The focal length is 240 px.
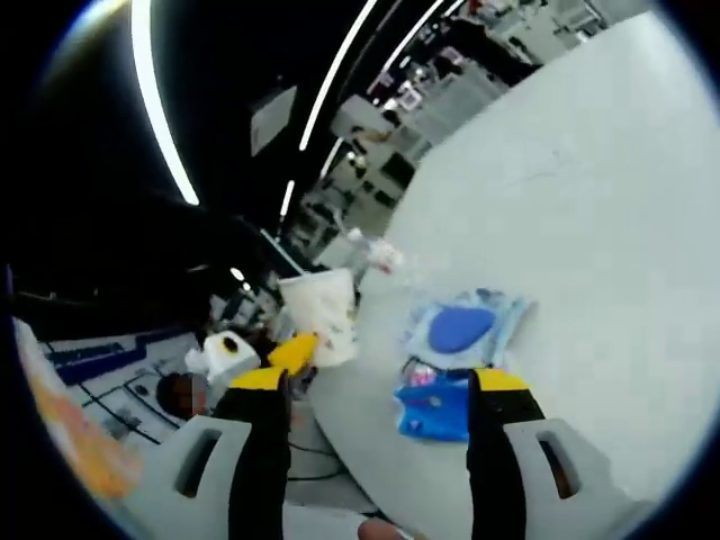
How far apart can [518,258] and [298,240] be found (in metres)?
4.99

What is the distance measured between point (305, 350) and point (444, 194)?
23.70 inches

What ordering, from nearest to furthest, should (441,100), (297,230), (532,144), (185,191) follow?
(532,144) → (441,100) → (185,191) → (297,230)

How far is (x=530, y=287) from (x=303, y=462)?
0.48 meters

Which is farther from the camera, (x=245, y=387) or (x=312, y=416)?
(x=312, y=416)

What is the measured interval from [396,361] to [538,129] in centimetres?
57.0

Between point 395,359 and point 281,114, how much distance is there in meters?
3.57

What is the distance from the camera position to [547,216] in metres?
0.27

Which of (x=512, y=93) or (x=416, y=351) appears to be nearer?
(x=416, y=351)

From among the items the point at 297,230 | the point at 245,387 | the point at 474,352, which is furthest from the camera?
the point at 297,230

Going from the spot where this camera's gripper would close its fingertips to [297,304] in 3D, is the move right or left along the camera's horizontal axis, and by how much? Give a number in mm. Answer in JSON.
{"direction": "left", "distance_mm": 72}

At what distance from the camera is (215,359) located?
8.20 inches

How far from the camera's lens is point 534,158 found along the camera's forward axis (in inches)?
13.59

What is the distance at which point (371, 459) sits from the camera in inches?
11.13

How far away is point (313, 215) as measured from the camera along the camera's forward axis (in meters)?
4.66

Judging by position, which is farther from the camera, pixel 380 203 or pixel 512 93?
pixel 380 203

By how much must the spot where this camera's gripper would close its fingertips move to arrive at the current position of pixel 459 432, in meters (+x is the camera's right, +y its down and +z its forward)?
(0.084, 0.128, 0.071)

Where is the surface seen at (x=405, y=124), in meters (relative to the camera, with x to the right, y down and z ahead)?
(0.410, -1.711, 2.533)

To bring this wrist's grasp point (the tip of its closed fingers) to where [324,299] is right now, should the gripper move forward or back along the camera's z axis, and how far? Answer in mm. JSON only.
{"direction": "forward", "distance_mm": 57}

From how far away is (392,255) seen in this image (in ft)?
1.51

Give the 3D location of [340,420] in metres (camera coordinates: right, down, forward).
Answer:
(-0.068, 0.335, 0.429)

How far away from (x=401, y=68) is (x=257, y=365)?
12.511 ft

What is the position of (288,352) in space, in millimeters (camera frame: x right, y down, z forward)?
(-67, 71, 173)

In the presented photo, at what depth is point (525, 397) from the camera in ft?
0.21

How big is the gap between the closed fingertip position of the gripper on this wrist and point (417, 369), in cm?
20.1

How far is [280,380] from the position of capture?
8.8 cm

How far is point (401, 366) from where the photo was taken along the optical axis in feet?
1.27
